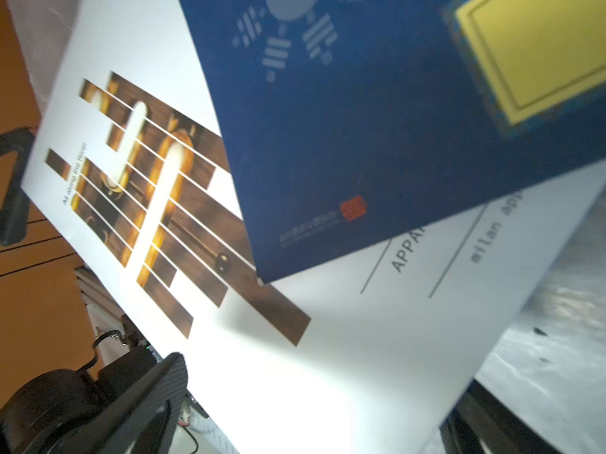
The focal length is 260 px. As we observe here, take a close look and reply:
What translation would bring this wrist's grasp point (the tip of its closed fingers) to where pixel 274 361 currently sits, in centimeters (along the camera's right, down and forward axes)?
(-1.1, 0.3, 0.9)

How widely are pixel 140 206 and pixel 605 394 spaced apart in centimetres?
22.0

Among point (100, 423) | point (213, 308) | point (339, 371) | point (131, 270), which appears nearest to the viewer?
point (100, 423)

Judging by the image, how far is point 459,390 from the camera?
76 millimetres

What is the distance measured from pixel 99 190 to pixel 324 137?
14.1 centimetres

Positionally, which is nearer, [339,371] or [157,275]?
[339,371]

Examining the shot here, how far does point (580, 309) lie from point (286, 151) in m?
0.127

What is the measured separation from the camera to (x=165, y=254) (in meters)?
0.128

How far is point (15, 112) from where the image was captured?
0.404m

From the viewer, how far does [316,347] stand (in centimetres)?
9.7

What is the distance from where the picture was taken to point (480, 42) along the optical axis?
6.7cm

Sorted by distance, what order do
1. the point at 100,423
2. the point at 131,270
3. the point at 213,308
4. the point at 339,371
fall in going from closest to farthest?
1. the point at 100,423
2. the point at 339,371
3. the point at 213,308
4. the point at 131,270

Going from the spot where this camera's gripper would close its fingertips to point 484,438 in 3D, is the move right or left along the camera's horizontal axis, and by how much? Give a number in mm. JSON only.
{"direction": "right", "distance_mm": 48}

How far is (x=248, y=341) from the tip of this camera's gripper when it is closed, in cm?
2.7

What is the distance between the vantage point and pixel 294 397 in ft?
0.333

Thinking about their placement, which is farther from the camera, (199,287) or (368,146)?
(199,287)

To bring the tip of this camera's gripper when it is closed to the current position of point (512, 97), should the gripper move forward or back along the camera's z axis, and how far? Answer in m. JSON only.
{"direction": "back", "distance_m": 0.029}

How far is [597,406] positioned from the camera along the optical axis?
0.342 ft

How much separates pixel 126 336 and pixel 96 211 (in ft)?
1.091

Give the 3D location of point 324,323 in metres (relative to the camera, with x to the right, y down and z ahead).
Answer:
(0.008, 0.033, 0.095)

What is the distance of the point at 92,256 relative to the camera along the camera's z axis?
0.155 m

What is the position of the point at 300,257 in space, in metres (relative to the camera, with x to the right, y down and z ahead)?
(-0.001, 0.011, 0.098)

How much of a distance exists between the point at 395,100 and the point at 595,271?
0.097m

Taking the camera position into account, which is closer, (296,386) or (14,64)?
(296,386)

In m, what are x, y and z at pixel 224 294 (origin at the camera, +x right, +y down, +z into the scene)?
(-0.035, 0.028, 0.114)

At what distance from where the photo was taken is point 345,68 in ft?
0.261
